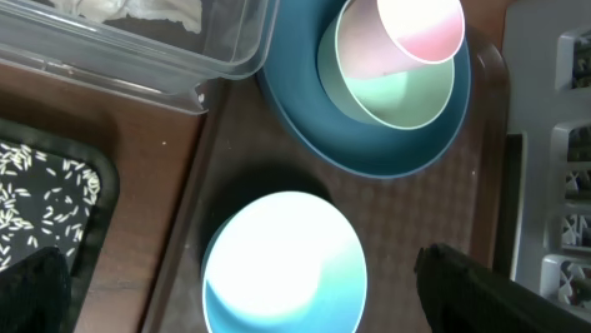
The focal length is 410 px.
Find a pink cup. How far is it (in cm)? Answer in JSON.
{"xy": [402, 24], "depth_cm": 30.7}
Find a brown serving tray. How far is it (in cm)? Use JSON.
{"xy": [421, 209], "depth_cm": 37.2}
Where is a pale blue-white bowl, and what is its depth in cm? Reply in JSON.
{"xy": [285, 273], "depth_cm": 30.9}
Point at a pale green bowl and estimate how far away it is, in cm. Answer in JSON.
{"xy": [400, 102], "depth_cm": 34.7}
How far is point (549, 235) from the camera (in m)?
0.347
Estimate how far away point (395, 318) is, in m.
0.345
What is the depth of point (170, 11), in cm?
28.8
